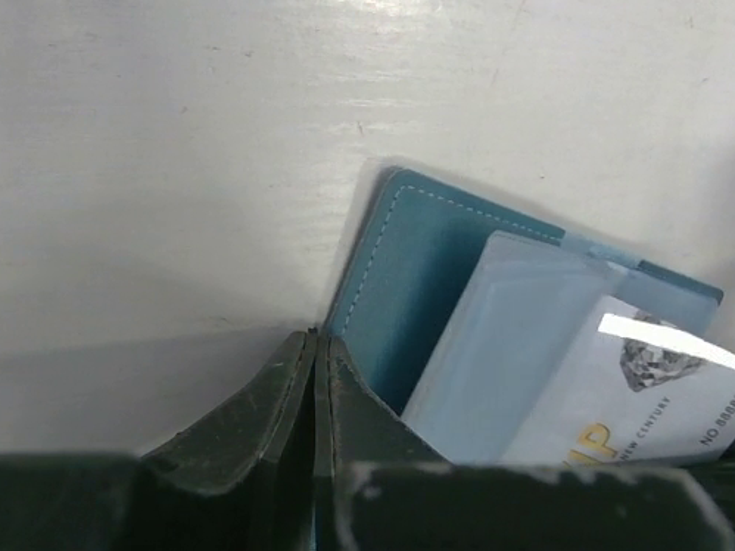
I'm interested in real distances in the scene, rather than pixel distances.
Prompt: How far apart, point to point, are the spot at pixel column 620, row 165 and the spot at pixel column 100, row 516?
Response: 7.6 inches

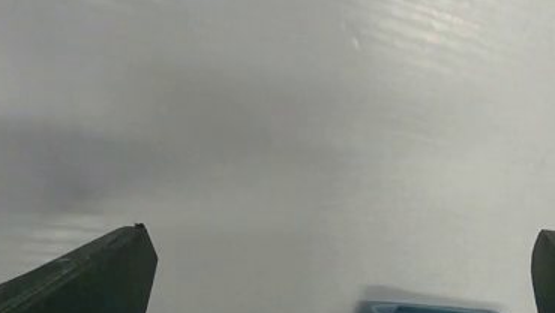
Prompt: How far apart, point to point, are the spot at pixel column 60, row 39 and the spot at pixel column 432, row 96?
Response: 4.9 inches

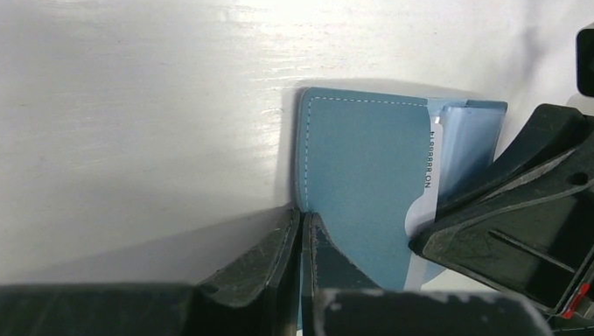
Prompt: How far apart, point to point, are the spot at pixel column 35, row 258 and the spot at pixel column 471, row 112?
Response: 7.6 inches

